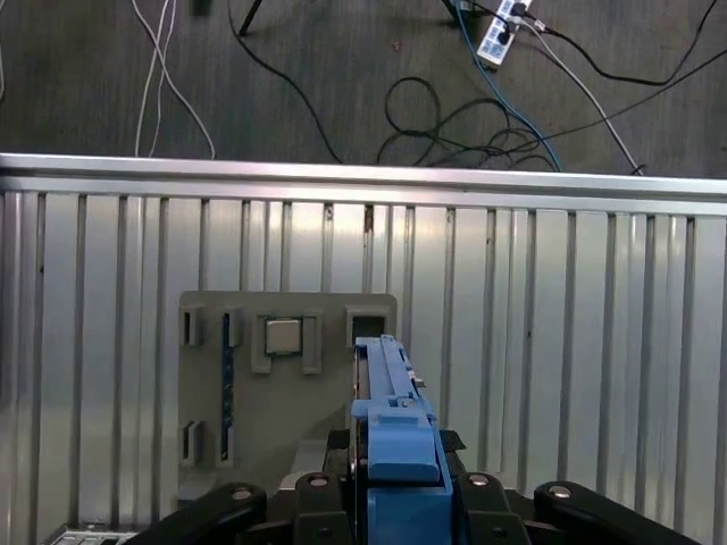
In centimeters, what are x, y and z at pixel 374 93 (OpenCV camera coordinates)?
(3.8, -52.3, 127.8)

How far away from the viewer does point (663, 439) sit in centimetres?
44.2

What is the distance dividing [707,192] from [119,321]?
591 millimetres

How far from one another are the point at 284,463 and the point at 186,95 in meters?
1.171

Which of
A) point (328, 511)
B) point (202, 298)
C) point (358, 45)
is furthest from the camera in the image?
point (358, 45)

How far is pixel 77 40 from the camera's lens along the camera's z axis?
4.168ft

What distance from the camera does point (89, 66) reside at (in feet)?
4.170

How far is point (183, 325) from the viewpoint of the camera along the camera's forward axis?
0.407 metres

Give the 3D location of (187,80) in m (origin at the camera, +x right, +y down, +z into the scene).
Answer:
(-0.491, -0.562, 1.272)

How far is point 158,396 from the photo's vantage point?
44.0cm

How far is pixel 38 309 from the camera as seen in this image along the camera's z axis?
0.439 meters

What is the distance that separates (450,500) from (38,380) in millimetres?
476

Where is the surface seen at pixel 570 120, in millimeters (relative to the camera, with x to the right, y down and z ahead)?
(609, -455, 1297)

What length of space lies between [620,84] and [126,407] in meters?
1.485

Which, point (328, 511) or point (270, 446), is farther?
point (270, 446)

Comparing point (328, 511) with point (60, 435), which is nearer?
point (328, 511)

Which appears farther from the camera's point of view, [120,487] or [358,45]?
[358,45]

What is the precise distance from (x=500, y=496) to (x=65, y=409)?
18.48 inches

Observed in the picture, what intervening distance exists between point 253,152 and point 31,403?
96.8cm

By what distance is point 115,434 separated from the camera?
43.9cm

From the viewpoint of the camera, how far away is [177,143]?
127.4 centimetres

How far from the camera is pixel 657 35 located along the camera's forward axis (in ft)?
4.282

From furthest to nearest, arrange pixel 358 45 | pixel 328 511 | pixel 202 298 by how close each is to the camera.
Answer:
pixel 358 45 > pixel 202 298 > pixel 328 511
